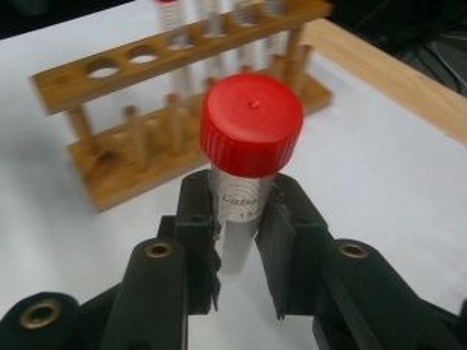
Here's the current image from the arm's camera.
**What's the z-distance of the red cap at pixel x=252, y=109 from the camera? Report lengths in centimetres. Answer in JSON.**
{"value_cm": 5.5}

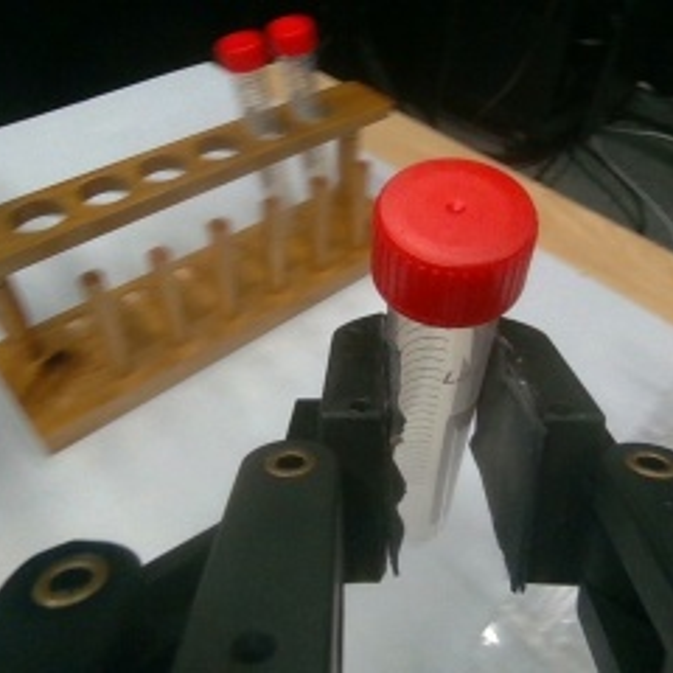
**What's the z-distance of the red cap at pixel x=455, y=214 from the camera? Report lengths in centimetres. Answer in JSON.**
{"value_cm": 6.2}

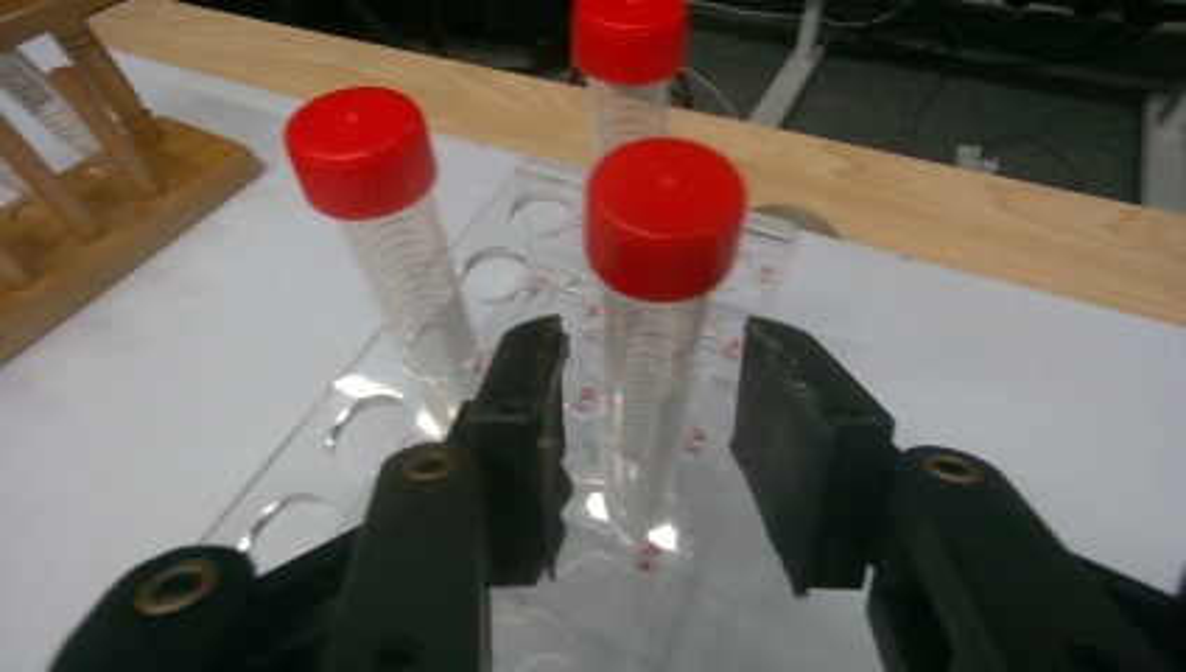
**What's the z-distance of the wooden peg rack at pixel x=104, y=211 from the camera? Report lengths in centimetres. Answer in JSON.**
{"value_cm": 25.8}

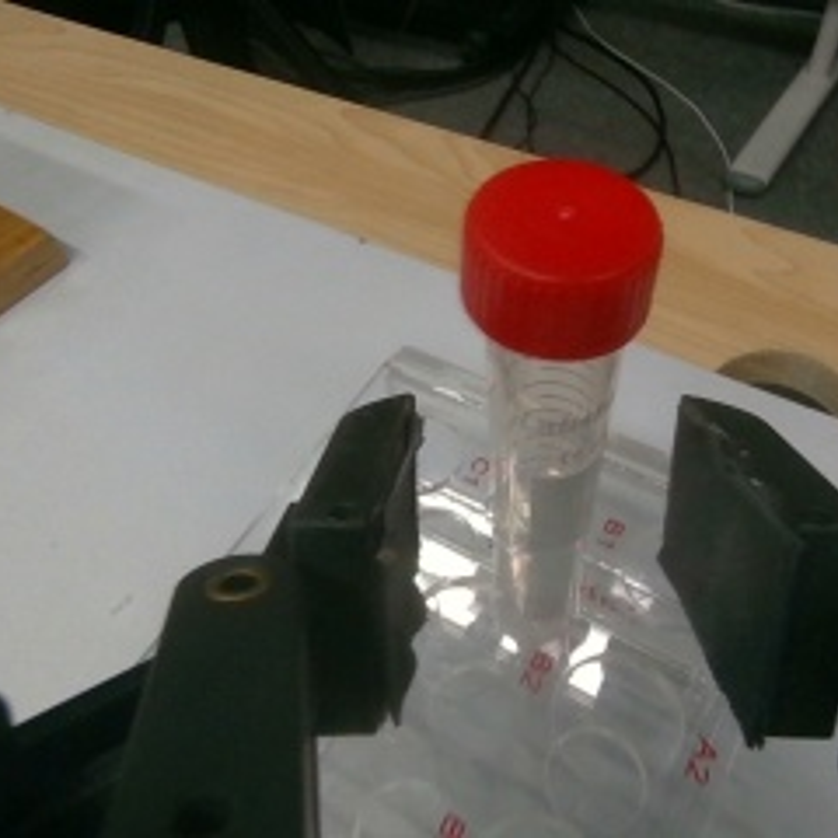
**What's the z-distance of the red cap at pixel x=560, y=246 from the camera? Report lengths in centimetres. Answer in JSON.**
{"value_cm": 7.5}

